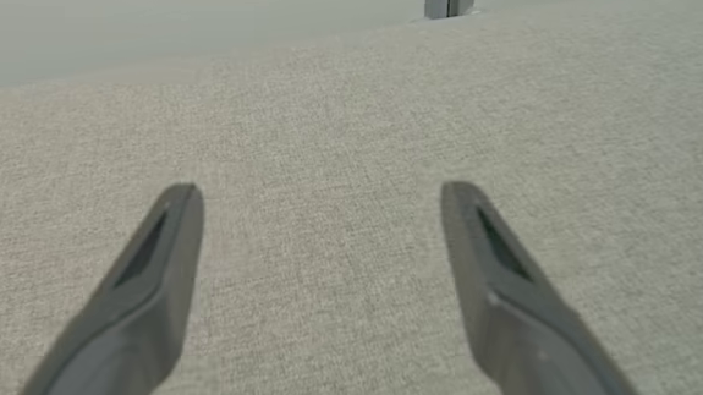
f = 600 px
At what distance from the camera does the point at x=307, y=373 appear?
Roughly 180 millimeters from the viewpoint.

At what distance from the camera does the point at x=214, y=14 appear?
Roughly 634 millimeters from the viewpoint.

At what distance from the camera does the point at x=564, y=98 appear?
Roughly 290 millimeters from the viewpoint.

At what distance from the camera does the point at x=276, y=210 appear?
Roughly 237 millimeters from the viewpoint.

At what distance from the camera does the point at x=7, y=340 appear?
Roughly 196 millimeters from the viewpoint.

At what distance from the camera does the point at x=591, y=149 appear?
Roughly 255 millimeters from the viewpoint.

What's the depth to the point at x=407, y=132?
That's 273 millimeters.

